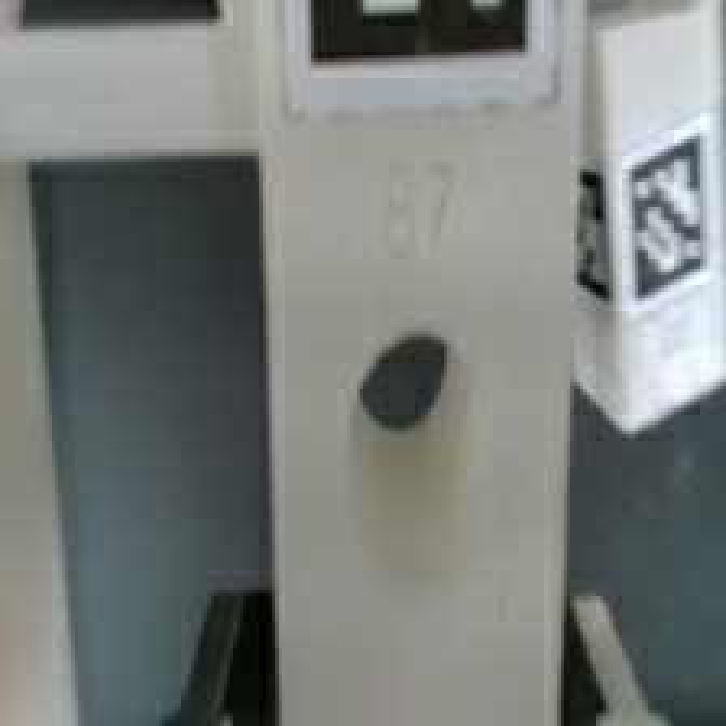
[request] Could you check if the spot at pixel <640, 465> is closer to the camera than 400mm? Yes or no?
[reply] yes
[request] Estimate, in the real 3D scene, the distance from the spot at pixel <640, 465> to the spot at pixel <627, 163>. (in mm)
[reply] About 73mm, straight-line.
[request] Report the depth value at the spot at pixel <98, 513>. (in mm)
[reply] 169mm, roughly.
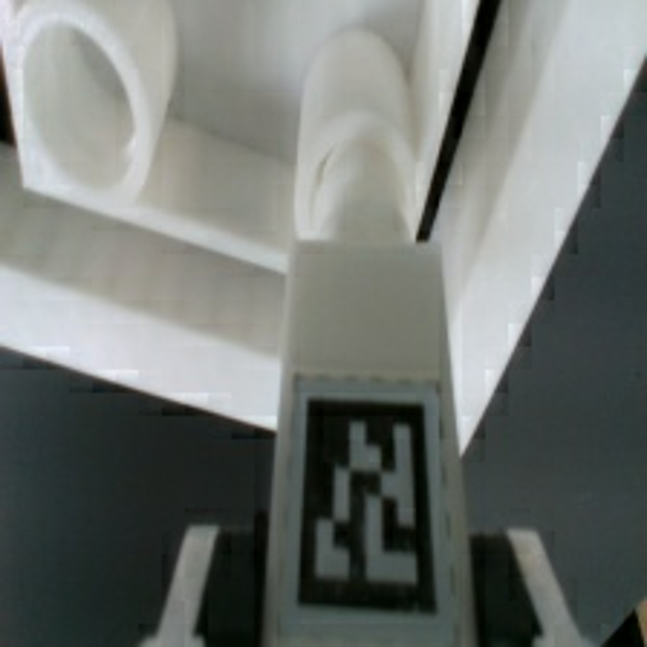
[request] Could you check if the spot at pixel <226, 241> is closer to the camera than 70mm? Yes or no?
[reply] no
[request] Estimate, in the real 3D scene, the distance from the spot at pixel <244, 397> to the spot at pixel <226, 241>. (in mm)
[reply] About 34mm, straight-line.
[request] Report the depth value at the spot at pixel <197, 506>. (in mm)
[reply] 224mm, roughly.
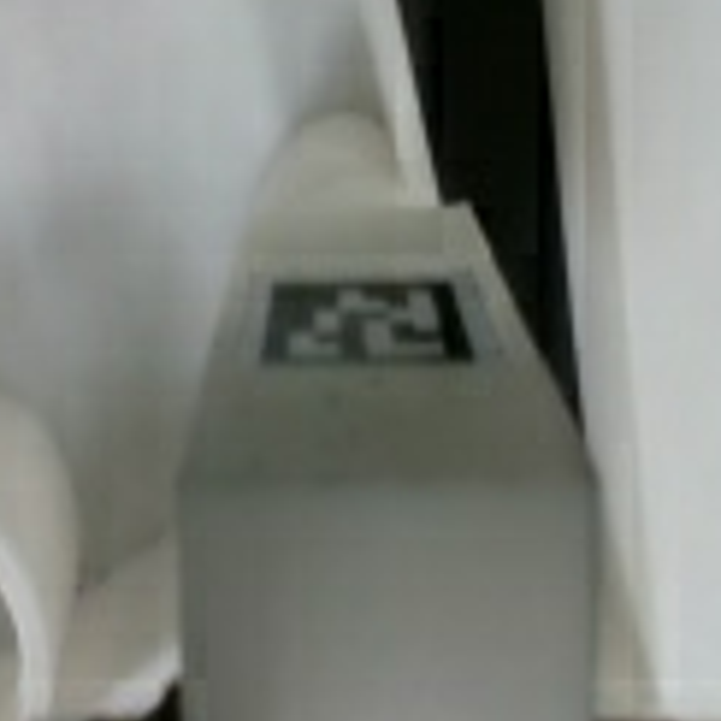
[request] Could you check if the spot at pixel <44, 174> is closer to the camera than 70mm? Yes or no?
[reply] no
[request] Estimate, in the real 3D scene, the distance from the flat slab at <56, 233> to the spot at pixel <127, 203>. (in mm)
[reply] About 12mm, straight-line.
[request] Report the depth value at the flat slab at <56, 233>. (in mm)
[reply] 154mm, roughly.
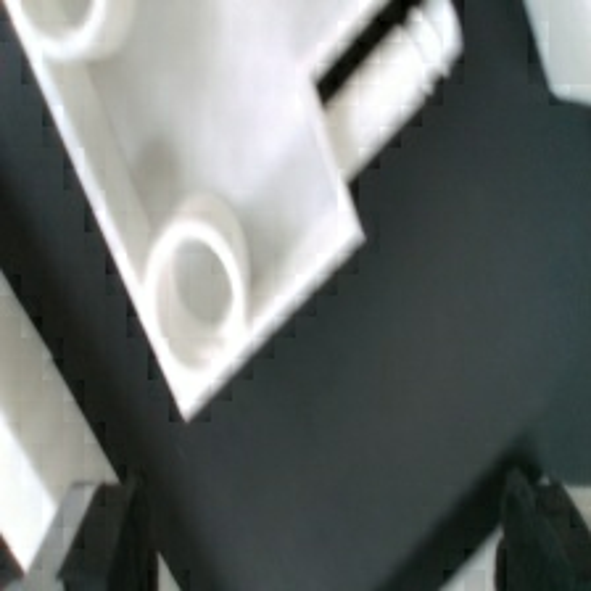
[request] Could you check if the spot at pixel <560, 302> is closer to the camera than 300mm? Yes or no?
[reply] yes
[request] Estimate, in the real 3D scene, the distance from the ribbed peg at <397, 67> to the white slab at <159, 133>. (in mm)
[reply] About 85mm, straight-line.
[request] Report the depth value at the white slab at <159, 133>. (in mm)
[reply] 153mm, roughly.
